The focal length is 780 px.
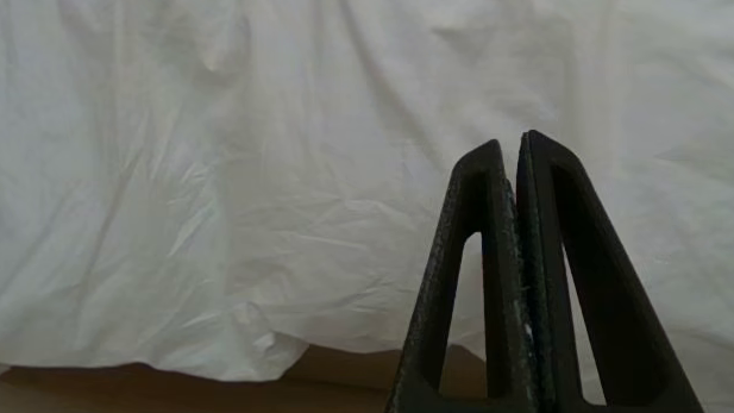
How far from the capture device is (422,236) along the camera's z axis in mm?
510

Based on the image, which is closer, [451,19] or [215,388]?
[451,19]

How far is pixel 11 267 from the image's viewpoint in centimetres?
64.0

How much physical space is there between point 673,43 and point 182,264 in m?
0.401

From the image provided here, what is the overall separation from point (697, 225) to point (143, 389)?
71.0cm

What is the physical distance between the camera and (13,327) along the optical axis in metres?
0.653

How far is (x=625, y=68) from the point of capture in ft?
1.584

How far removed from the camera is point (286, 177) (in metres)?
0.543

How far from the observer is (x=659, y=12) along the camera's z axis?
47.6 centimetres

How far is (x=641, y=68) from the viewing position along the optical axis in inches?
18.90

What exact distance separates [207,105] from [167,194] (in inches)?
3.06

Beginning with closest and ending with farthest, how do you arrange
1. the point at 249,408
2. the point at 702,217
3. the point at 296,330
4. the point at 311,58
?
the point at 702,217, the point at 311,58, the point at 296,330, the point at 249,408

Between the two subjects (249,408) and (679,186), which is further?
(249,408)

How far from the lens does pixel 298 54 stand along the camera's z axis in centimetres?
53.3

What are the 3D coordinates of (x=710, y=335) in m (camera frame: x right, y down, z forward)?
(0.229, 0.086, 0.497)

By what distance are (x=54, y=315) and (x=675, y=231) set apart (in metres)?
0.480

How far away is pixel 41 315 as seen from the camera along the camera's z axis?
25.44 inches

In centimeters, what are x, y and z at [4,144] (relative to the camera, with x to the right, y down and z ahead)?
(-27.8, -4.8, 62.7)

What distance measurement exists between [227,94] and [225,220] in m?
0.098

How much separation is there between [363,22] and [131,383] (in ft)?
2.093

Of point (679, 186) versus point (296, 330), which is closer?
point (679, 186)

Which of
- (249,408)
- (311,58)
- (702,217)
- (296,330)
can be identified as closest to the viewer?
(702,217)

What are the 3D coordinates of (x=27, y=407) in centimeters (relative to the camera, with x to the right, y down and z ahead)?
(-40.0, 23.9, 96.7)
